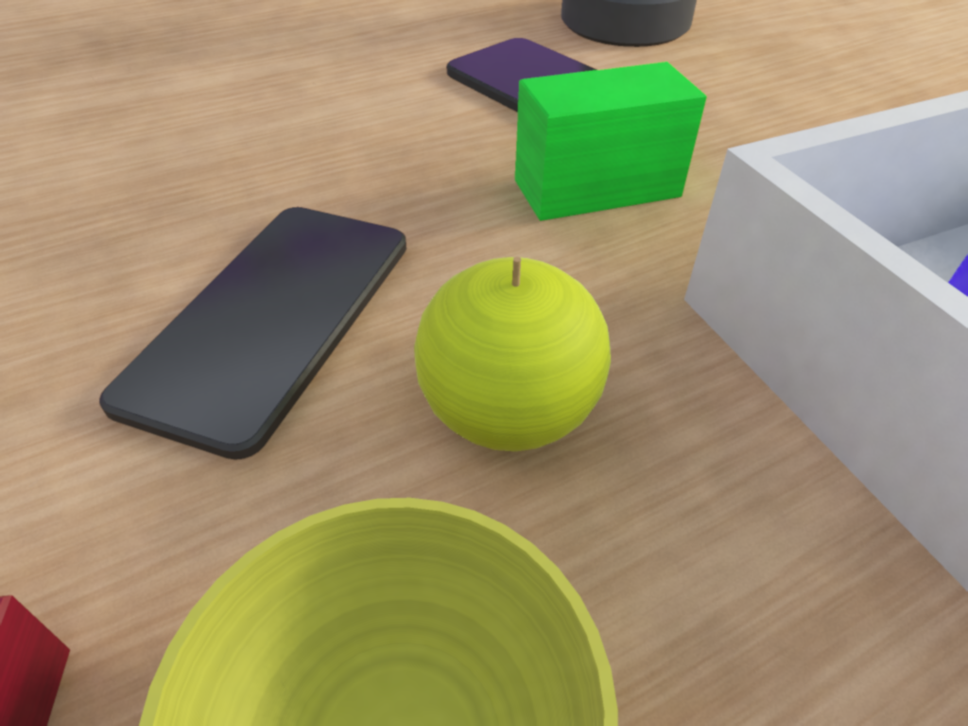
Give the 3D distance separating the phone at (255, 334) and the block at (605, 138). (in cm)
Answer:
18.6
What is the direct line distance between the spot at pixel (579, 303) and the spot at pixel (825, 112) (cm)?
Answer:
32.0
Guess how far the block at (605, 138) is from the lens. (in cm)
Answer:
33.2
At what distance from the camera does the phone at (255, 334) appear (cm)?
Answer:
28.5
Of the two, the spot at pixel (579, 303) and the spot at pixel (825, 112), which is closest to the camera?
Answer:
spot at pixel (579, 303)
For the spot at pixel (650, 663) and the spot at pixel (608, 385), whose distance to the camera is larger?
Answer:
spot at pixel (608, 385)
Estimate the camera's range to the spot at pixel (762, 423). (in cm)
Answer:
26.5
